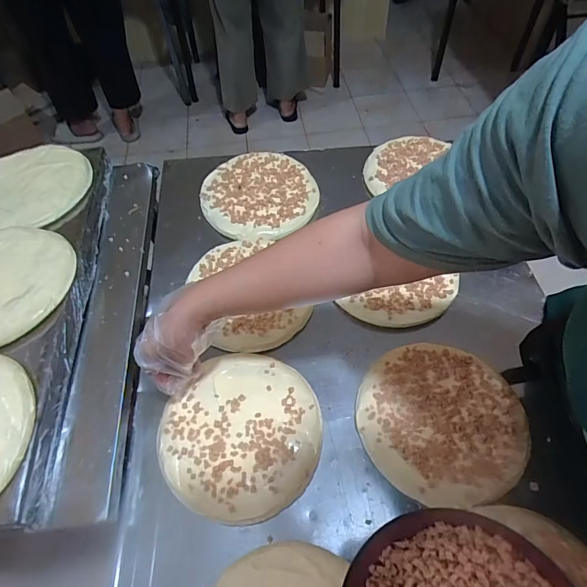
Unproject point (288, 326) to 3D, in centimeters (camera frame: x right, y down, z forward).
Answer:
(-0.6, 4.7, 57.2)

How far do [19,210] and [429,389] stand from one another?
0.65 metres

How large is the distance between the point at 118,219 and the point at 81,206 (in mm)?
56

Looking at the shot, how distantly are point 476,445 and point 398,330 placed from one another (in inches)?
7.13

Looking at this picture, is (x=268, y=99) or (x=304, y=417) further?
(x=268, y=99)

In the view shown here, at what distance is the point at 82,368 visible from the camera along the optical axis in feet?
1.66

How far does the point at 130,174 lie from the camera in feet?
2.32

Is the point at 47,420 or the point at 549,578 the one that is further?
the point at 47,420

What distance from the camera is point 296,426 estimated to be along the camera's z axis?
1.609 feet

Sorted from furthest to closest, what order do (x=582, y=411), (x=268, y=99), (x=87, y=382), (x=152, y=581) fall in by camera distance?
(x=268, y=99) > (x=87, y=382) > (x=152, y=581) > (x=582, y=411)

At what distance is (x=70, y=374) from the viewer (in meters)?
0.49

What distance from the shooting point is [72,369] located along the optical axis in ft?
1.67

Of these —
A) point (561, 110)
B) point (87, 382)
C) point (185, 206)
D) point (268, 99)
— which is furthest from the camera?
point (268, 99)

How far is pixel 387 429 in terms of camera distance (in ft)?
1.59

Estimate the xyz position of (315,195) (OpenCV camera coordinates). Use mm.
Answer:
(38, -172, 708)

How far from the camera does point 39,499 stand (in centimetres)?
41.6

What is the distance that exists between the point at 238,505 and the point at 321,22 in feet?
7.98

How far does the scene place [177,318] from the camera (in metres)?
0.42

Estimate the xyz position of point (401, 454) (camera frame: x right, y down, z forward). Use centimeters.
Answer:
(12.7, 18.8, 46.8)

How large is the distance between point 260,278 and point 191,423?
0.722 ft

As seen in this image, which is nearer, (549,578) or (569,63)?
(569,63)

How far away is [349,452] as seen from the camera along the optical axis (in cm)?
49.0

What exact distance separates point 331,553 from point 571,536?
250mm
